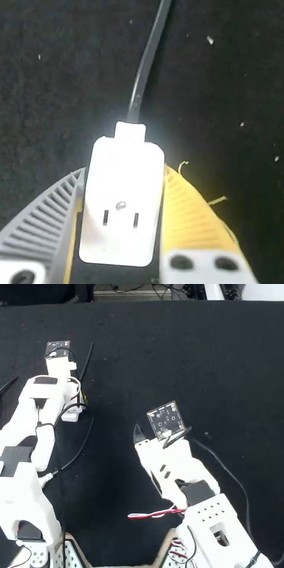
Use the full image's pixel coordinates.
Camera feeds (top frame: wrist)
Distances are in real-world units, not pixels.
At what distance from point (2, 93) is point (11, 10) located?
0.104ft

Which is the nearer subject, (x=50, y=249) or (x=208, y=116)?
(x=50, y=249)

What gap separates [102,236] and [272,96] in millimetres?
91

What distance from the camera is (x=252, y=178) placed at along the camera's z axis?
0.414 feet

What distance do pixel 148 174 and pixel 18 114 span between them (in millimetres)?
58

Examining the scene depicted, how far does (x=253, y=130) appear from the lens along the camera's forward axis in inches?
4.77

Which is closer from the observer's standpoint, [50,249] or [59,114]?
[50,249]

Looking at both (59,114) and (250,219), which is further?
(250,219)

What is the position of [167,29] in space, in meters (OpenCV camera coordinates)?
(0.010, -0.045, 0.108)

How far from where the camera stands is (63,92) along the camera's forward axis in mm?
107

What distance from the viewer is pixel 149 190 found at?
0.345ft

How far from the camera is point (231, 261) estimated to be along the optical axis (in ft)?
0.246

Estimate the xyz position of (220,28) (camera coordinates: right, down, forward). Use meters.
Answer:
(0.031, -0.046, 0.111)

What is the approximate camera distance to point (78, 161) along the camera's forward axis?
0.374 feet

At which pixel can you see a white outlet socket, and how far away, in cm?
(121, 203), 10.3 cm

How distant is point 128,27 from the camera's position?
10.6 cm

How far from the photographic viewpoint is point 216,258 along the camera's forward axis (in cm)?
7.6

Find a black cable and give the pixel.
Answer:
(147,59)

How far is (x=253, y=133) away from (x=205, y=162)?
0.95 inches
